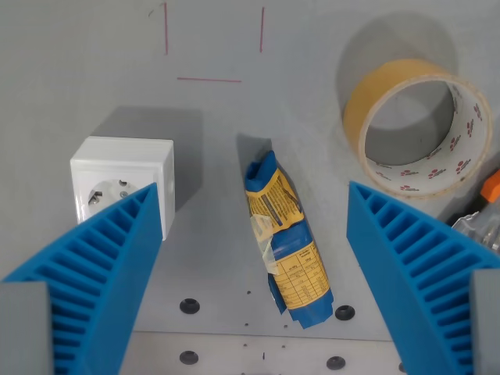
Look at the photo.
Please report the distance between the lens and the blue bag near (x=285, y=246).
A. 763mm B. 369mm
B
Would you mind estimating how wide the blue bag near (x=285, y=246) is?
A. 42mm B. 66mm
A
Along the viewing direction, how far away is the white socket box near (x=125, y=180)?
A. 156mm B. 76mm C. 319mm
C
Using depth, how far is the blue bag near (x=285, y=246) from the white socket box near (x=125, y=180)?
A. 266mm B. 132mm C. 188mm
B
